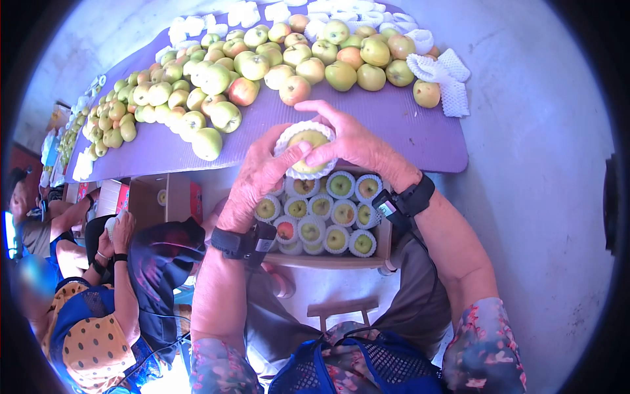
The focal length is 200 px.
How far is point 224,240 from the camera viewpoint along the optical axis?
0.23 meters

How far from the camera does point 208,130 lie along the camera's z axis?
0.32 m

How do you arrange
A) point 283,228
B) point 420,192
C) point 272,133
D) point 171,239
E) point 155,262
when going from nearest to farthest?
point 420,192, point 272,133, point 155,262, point 171,239, point 283,228

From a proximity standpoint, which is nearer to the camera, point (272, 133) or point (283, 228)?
point (272, 133)

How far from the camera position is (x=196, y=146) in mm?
321

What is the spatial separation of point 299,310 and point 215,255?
57.7cm

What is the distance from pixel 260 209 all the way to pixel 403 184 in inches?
17.84

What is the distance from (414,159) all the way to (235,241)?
0.34 meters

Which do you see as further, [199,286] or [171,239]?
[171,239]

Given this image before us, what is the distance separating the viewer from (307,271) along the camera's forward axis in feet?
2.37

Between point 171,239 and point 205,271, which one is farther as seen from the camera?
point 171,239

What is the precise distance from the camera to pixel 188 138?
1.075ft

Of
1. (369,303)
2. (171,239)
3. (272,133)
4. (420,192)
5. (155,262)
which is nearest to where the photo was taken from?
(420,192)

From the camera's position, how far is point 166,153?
15.17 inches

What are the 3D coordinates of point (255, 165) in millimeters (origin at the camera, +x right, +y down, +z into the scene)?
(-71, -47, 240)

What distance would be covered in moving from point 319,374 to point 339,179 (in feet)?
1.62

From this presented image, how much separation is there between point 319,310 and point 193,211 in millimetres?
623

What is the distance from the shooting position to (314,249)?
0.62 metres

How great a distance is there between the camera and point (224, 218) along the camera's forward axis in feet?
0.77

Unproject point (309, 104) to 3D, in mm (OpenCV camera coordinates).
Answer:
(-5, -138, 256)

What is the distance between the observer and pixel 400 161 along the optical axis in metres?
0.23

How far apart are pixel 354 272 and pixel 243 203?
0.60 meters

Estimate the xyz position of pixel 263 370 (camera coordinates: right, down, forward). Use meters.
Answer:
(-0.096, 0.325, 0.285)
